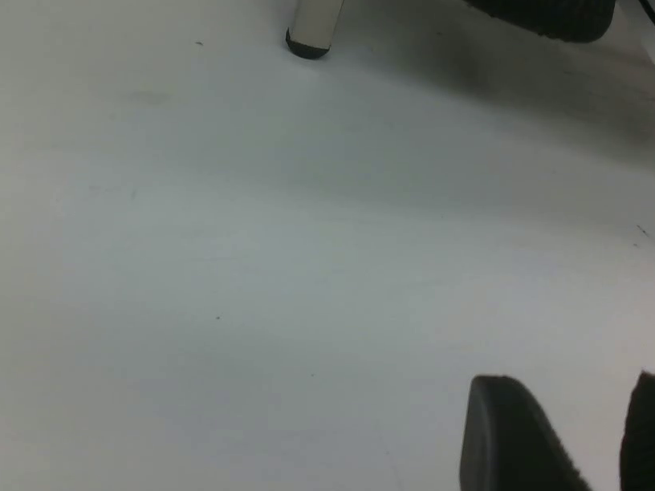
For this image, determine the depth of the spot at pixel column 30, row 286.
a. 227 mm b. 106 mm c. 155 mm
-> a
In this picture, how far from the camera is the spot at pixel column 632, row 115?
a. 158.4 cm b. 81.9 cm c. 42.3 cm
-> c
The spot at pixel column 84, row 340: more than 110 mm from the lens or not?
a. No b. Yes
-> b
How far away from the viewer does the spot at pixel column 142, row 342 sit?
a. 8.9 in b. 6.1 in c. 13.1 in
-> a
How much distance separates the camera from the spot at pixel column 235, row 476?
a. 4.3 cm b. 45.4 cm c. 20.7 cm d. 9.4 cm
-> c
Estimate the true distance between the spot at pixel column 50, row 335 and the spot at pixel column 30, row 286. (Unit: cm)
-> 2.0 cm
